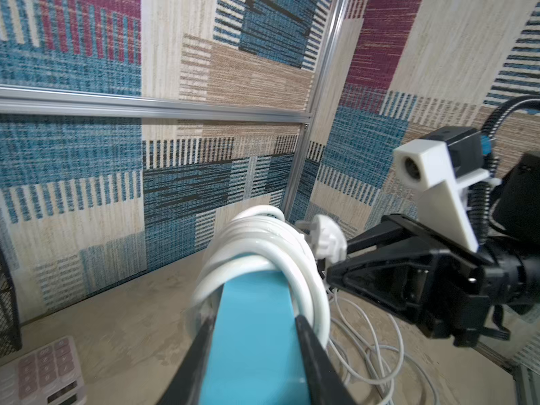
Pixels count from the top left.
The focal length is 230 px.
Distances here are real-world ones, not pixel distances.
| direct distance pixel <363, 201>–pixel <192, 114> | 23 inches |
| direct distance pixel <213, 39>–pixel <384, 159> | 22 inches |
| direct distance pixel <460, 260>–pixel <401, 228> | 2 inches |
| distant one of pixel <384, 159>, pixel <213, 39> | Pixel <384, 159> |
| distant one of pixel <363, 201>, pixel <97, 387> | Pixel <363, 201> |
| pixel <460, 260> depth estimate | 7 inches |
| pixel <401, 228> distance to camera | 9 inches |
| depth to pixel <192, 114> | 17 inches |
